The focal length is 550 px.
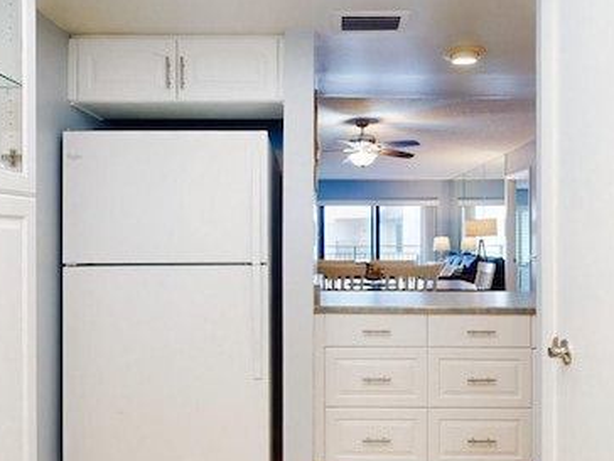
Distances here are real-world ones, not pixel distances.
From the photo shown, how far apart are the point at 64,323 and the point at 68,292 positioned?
0.42ft

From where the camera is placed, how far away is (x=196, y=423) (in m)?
2.28

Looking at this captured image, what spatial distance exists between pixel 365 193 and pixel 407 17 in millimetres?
8788

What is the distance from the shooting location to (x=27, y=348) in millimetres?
1449

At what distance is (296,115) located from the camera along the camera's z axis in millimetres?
2358

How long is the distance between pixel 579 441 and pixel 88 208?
193 centimetres

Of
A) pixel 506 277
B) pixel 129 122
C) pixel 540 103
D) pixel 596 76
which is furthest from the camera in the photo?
pixel 506 277

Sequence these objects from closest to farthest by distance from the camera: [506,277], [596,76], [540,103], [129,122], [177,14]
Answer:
[596,76] → [540,103] → [177,14] → [129,122] → [506,277]

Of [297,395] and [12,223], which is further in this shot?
[297,395]

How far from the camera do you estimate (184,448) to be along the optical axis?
2.28 m

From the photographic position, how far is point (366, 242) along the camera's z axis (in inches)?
458

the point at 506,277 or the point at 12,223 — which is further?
the point at 506,277

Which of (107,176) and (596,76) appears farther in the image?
(107,176)

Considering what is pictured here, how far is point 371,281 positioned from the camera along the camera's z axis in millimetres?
7003

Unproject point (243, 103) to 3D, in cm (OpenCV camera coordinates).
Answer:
(-28, -56, 246)

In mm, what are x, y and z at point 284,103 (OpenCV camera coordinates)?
(-96, -548, 2382)

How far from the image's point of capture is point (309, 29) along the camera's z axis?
2.34m

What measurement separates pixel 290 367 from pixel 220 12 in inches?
58.4

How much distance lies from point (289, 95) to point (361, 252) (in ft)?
31.2

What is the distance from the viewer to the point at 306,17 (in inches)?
87.4

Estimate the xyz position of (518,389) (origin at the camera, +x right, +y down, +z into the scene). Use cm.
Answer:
(105, 78, 265)

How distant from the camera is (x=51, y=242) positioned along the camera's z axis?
2.26 metres

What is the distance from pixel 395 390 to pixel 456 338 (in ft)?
1.30
